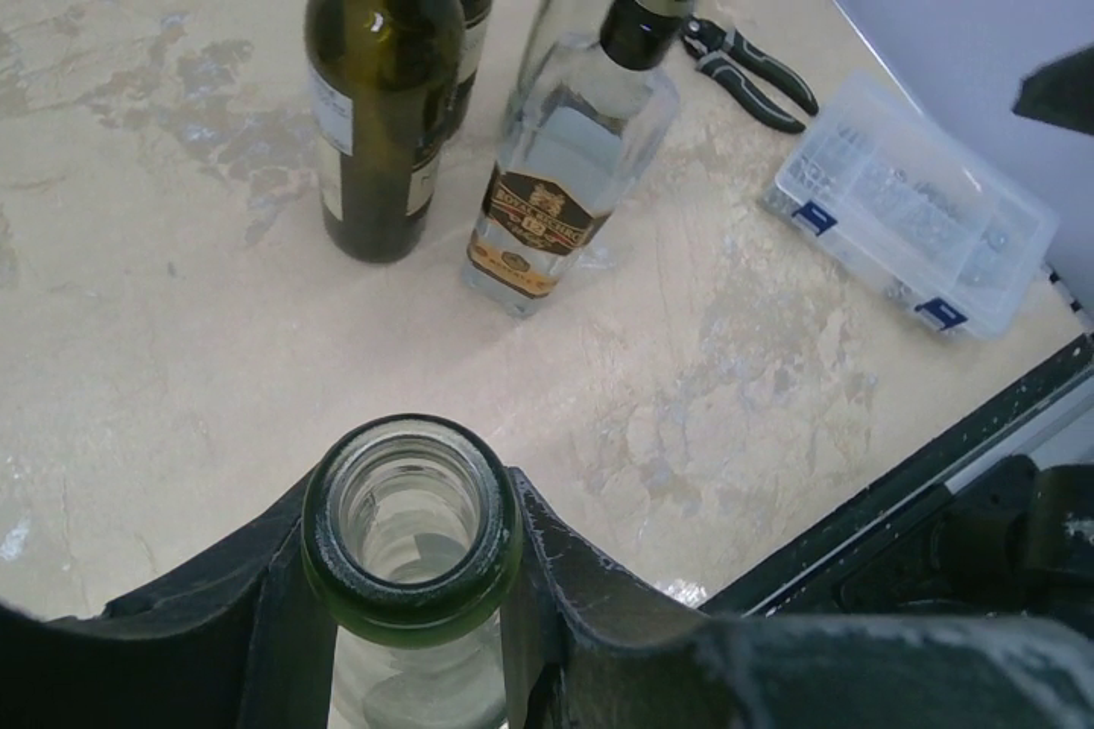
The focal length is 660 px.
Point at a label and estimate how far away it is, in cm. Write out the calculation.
Location: (528, 204)
Endpoints: (491, 183), (587, 242)
Apparent size = √((587 − 491)² + (242 − 183)²) = 113 px
True size ≈ 5.9 cm
Depth = focal length × true size ÷ apparent size = 660 × 5.9 ÷ 113 = 34.5 cm
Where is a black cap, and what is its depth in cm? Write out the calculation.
Location: (645, 37)
Endpoints: (600, 35), (676, 35)
Apparent size = 676 − 600 = 76 px
True size ≈ 2.8 cm
Depth = focal length × true size ÷ apparent size = 660 × 2.8 ÷ 76 = 24.3 cm
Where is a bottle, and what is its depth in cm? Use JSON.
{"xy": [385, 44], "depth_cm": 27.7}
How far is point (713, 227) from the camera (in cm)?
51.5
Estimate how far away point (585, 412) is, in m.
0.459
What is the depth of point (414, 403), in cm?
44.3
